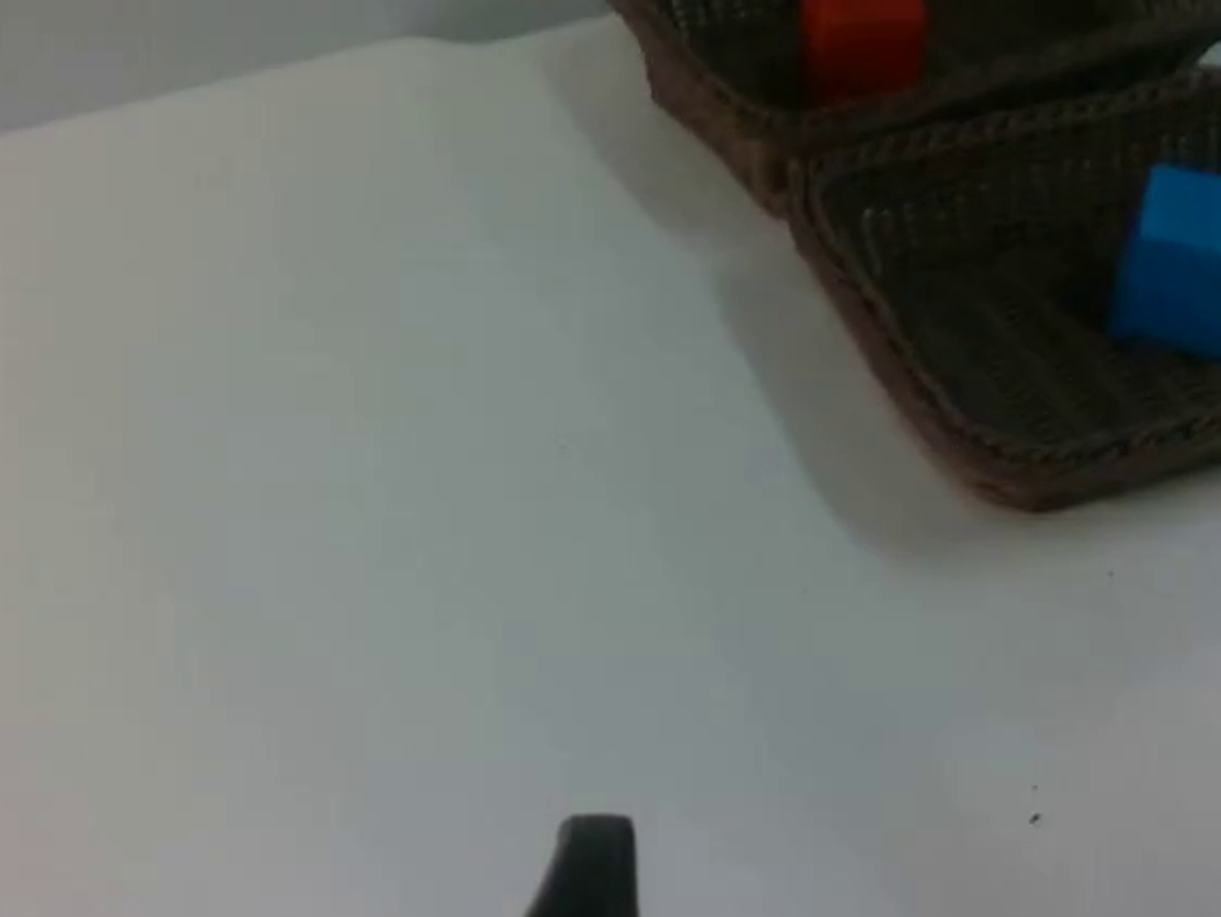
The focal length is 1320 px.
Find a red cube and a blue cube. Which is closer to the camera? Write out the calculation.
Red cube: pixel (861, 44), depth ≈ 61.0 cm
Blue cube: pixel (1191, 257), depth ≈ 50.5 cm
Depths: 50.5 < 61.0
Closer to the camera: blue cube
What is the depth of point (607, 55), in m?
0.727
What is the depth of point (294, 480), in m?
0.539
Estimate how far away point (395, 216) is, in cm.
64.6
